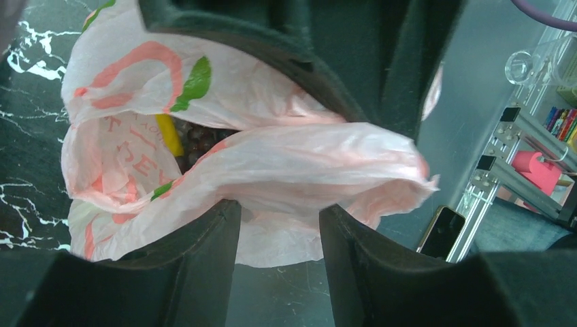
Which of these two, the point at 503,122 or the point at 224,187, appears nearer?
the point at 224,187

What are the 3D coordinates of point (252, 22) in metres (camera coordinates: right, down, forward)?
(-0.008, -0.037, 0.077)

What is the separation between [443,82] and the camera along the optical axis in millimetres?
528

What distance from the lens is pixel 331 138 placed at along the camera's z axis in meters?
0.105

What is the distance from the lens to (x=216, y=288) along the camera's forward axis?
95mm

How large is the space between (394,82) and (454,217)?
56.7cm

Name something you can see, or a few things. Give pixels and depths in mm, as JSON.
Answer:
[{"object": "table", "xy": [27, 136], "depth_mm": 342}]

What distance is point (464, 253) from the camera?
0.609 m

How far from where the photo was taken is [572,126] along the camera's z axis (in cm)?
172.9

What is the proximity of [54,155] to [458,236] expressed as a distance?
0.690 metres

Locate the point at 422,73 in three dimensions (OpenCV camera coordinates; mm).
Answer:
(55, -36, 115)

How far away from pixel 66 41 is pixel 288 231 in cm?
36.4

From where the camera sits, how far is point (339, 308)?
97 millimetres

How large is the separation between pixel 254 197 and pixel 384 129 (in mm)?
61

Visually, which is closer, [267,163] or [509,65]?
[267,163]

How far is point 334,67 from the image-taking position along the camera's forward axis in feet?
0.313

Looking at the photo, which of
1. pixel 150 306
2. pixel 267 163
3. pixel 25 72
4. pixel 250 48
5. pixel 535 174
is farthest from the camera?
pixel 535 174

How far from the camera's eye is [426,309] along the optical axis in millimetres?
45
